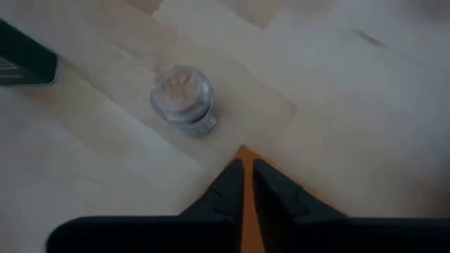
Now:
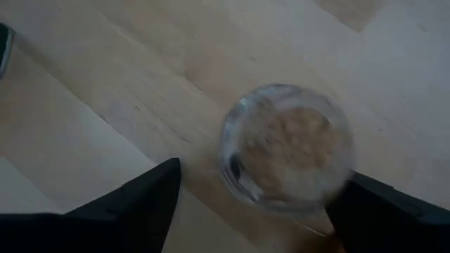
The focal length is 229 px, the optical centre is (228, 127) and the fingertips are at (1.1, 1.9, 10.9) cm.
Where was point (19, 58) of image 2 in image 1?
[65, 71]
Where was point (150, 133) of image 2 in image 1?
[136, 104]
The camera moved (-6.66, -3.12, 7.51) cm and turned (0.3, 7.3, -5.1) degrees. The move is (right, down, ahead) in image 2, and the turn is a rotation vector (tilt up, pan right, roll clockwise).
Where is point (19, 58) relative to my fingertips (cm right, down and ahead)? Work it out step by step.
Match in image 1: (65, 71)
Lens distortion: small
Without the rotation = (65, 71) rotated by (-0.3, -7.3, 5.1) degrees = (23, 49)
Disparity in y = 49 - 58 = -9 px, too small to triangulate
Depth ~ 12.0 cm
Right of the camera ~ -11.1 cm
Down from the camera ~ -3.7 cm
From the fingertips = (right, down, depth) - fingertips = (-11.1, -3.7, 12.0) - (1.1, 1.9, 10.9) = (-12.2, -5.6, 1.1) cm
Would closing now pinch that exact spot? no
